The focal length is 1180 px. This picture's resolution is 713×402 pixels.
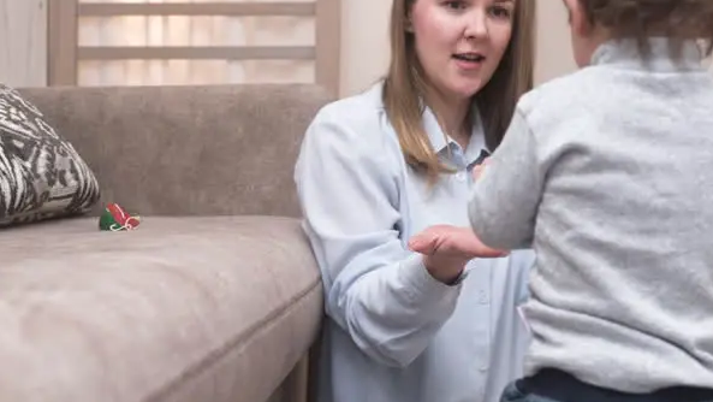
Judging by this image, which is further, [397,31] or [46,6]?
[46,6]

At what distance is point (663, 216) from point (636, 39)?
16cm

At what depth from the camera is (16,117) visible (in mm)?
1884

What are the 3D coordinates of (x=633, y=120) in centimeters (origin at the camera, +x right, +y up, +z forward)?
(24, 7, 103)

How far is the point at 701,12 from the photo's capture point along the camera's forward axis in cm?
104

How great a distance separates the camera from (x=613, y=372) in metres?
0.99

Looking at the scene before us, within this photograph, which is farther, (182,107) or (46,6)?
(46,6)

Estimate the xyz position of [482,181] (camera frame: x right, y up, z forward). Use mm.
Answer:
(120, 19, 1117)

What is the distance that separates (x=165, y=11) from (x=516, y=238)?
7.34 feet

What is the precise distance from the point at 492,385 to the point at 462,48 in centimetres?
52

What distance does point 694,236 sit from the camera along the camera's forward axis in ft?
3.35

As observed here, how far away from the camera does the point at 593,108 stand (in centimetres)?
103

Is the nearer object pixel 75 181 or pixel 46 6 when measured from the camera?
pixel 75 181

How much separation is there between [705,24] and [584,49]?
0.37 feet

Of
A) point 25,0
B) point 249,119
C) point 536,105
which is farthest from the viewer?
point 25,0

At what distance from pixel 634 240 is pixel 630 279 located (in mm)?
35

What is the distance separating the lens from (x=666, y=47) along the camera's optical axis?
1059 mm

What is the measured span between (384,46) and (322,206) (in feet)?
4.68

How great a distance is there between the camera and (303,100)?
2.21m

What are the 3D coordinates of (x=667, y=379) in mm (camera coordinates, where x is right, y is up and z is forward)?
(261, -150, 989)

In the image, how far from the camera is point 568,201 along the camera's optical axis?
40.9 inches

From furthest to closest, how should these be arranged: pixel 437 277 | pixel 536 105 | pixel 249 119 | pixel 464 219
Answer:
pixel 249 119
pixel 464 219
pixel 437 277
pixel 536 105

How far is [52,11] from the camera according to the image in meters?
3.19
